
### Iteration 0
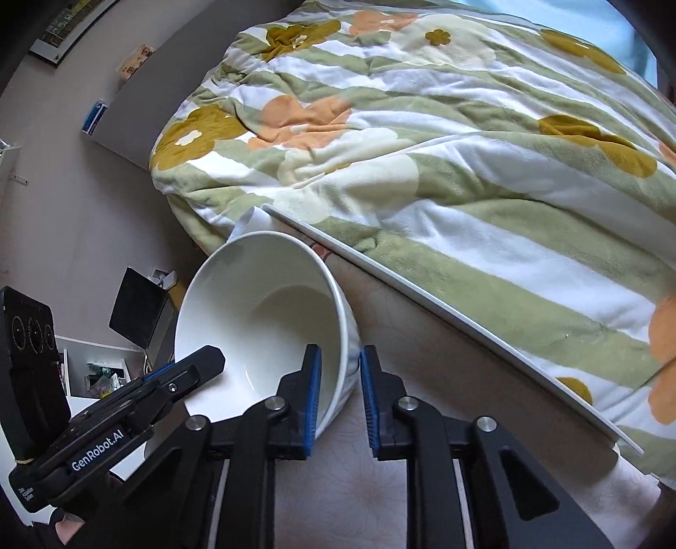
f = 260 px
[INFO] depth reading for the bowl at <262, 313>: 16.5cm

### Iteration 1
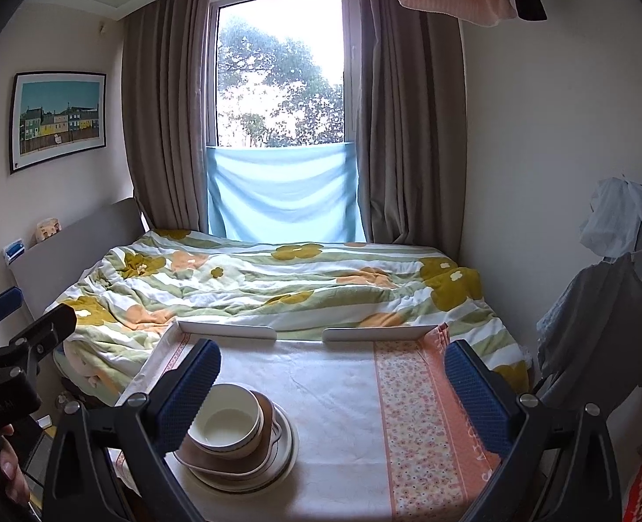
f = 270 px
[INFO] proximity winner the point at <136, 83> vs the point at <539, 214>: the point at <539, 214>
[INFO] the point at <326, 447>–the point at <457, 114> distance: 162.6cm
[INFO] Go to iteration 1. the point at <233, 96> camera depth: 147.9cm
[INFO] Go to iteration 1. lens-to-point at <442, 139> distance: 128.4cm
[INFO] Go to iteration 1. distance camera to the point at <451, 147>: 129.8cm
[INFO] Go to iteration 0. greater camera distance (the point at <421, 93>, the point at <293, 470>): the point at <421, 93>
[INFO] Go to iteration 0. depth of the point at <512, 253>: 26.7cm
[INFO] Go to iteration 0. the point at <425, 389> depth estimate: 12.0cm
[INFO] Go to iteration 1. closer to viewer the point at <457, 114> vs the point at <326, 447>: the point at <326, 447>
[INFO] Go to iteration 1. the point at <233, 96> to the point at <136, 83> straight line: 72.0cm
